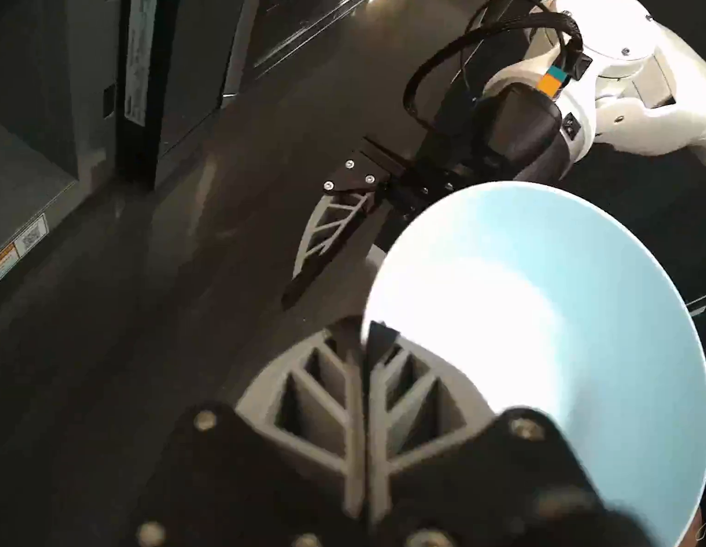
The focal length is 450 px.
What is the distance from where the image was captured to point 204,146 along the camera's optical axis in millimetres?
445

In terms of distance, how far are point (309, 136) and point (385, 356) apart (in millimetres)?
454

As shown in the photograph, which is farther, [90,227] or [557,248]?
[90,227]

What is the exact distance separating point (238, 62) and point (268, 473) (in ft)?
1.329

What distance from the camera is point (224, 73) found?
0.369m

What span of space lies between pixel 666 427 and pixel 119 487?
1.049 feet

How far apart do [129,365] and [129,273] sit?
7.5 centimetres

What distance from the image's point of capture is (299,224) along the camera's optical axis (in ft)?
1.493

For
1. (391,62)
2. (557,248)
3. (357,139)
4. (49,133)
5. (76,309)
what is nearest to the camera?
(557,248)

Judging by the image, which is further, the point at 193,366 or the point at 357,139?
the point at 357,139

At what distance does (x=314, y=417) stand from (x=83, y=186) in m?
0.344

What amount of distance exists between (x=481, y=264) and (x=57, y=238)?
341 mm

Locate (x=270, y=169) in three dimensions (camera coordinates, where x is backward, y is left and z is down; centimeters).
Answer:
(-47.0, 8.9, -10.8)

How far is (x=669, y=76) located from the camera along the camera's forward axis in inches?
11.40

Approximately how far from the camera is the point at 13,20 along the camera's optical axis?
22.7cm

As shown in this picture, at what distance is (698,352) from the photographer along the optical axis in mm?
133

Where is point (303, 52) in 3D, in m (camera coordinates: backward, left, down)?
(-0.582, 0.070, -0.302)

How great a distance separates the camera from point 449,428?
0.087 meters

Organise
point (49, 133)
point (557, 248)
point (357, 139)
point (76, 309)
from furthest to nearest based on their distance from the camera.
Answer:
point (357, 139)
point (76, 309)
point (49, 133)
point (557, 248)

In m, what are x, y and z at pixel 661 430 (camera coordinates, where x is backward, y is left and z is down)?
(-0.139, -0.101, 0.054)

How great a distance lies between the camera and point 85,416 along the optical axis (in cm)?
30.8

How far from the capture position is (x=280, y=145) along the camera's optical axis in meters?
0.490

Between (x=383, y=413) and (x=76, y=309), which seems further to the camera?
(x=76, y=309)
